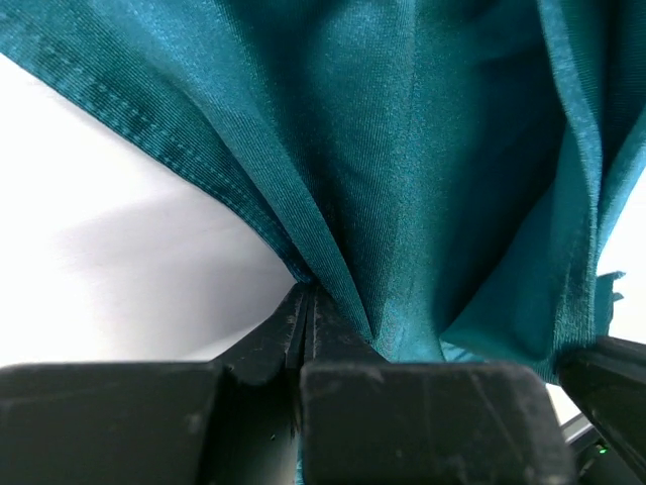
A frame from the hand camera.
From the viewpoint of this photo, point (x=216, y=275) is 0.130 meters away.
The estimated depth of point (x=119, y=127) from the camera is 0.095 meters.
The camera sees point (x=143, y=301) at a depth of 0.122 meters.
